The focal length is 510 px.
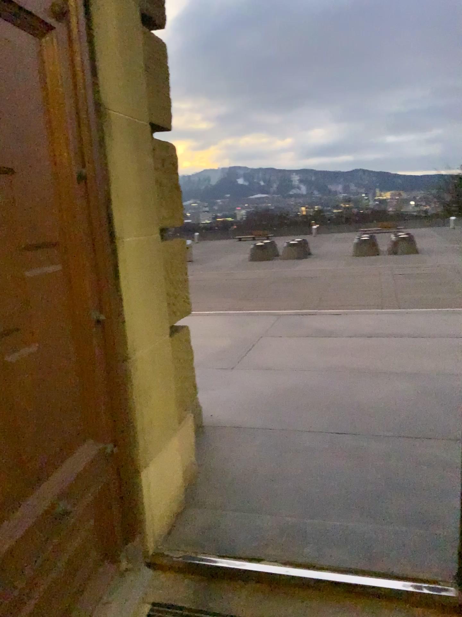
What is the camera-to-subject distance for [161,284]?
253 cm

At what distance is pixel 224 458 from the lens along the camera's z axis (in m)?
3.28

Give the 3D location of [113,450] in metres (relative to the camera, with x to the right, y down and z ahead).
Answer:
(-0.46, 0.58, 2.00)

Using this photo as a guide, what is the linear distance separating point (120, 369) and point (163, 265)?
0.68 m

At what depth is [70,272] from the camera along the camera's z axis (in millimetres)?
1730

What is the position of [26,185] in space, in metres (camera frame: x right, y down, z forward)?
(-0.60, -0.34, 1.50)

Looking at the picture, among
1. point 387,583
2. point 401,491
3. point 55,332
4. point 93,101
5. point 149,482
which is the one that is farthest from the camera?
point 401,491

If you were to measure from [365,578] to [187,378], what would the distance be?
1.36 metres

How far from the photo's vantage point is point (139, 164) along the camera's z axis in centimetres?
228

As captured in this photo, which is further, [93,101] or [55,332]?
[93,101]

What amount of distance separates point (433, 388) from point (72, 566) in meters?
3.38

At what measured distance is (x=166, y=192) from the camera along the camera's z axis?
260cm

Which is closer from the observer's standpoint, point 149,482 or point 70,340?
point 70,340

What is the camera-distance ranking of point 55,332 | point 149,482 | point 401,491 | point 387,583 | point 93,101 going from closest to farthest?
point 55,332
point 93,101
point 387,583
point 149,482
point 401,491

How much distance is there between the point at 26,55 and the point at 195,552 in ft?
6.85

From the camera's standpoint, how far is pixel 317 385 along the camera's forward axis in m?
4.45

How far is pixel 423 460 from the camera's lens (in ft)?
10.0

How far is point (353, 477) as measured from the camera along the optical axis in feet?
9.58

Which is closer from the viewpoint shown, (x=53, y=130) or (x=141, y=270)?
(x=53, y=130)

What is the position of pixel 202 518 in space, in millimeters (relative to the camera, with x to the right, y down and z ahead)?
(-143, 1109, 2621)

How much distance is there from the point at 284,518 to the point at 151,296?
129 centimetres

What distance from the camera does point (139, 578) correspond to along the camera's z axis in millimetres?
2123

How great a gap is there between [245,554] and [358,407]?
6.24ft
